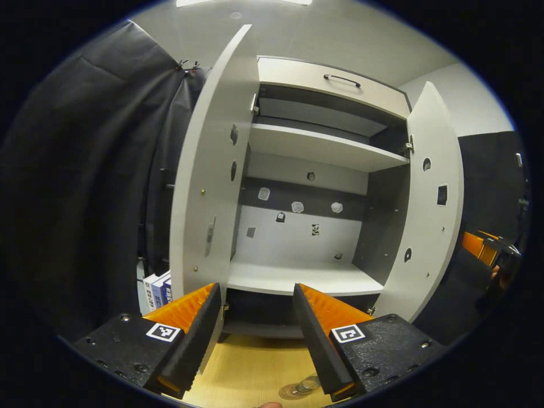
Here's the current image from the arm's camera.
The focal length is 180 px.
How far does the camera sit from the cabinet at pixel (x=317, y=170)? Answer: 25.8 inches
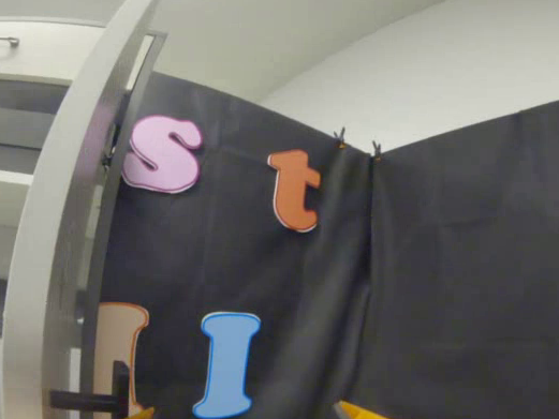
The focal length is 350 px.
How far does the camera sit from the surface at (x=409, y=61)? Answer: 52.6 inches
